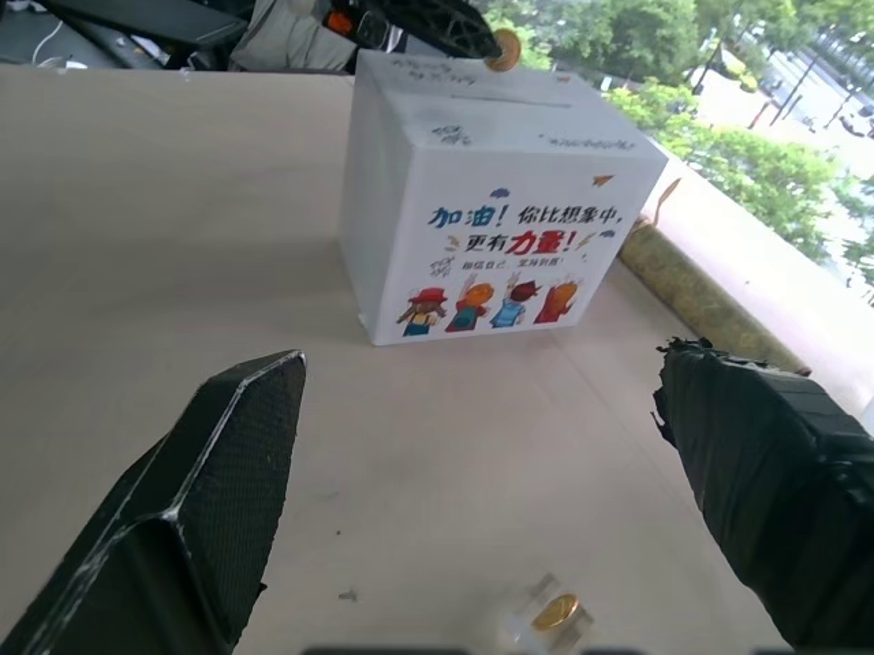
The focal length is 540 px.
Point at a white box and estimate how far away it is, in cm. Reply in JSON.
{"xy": [490, 225], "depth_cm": 29.6}
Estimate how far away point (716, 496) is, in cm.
8.2
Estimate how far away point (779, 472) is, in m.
0.07
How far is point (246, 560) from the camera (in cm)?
7.4
